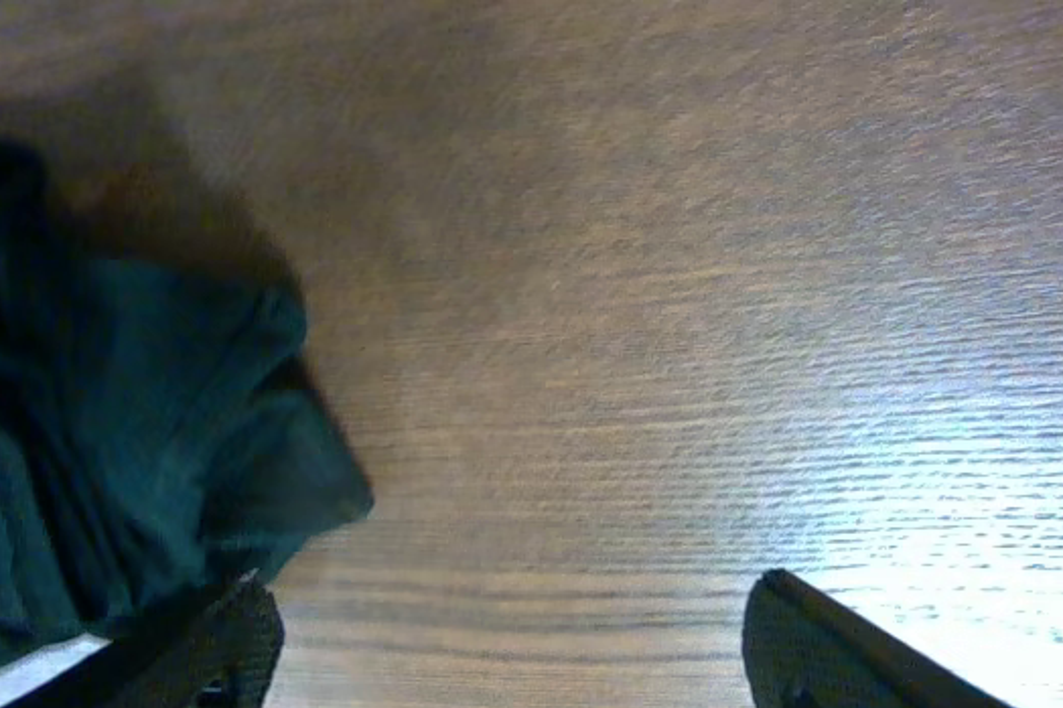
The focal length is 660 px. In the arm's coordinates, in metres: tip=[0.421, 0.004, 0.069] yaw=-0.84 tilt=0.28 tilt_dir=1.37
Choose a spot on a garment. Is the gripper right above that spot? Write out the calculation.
Garment: pixel (104, 463)
Going straight down, the gripper lands at: (558, 440)
Error right in the picture ≈ -0.111 m
Error up in the picture ≈ -0.005 m
Picture right, in the arm's axes = (cos(yaw), sin(yaw)) = (cos(-0.84), sin(-0.84)) = (0.667, -0.745)
Picture up, in the arm's axes = (-sin(yaw), cos(yaw)) = (0.745, 0.667)
Move = error right × picture right + error up × picture up = -0.111 × (0.667, -0.745) + (-0.005) × (0.745, 0.667) = (-0.078, 0.079) m
New position = tip + move = (0.421, 0.004) + (-0.078, 0.079) = (0.343, 0.083) m
Distance to move = √((-0.078)² + 0.079²) = 0.111 m
Lined up (within 0.02 m)? 0.111 ≥ 0.02, so no
